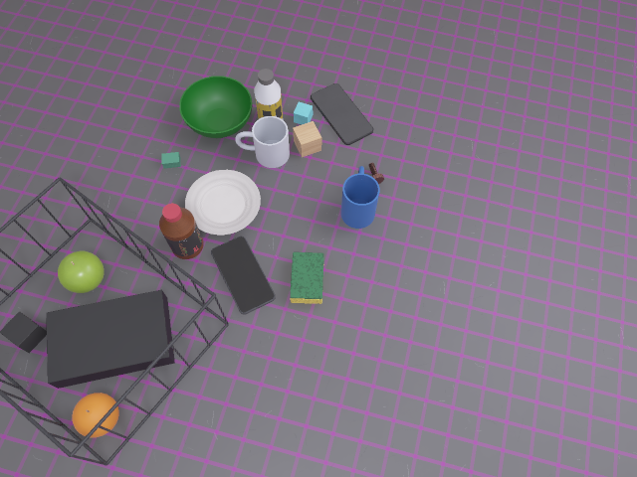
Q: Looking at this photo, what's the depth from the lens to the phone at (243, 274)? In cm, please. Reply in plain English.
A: 108.8 centimetres from the camera.
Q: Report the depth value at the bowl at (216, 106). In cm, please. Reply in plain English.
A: I'd estimate 125.8 centimetres.
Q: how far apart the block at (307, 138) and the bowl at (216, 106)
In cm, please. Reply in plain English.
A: That's roughly 22.7 centimetres.
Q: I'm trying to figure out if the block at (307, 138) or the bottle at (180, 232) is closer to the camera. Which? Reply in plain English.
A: The bottle is the nearer one.
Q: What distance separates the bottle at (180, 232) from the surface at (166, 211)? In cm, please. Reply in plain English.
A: ~4.5 centimetres
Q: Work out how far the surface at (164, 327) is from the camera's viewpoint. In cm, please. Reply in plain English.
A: 100.7 centimetres or so.
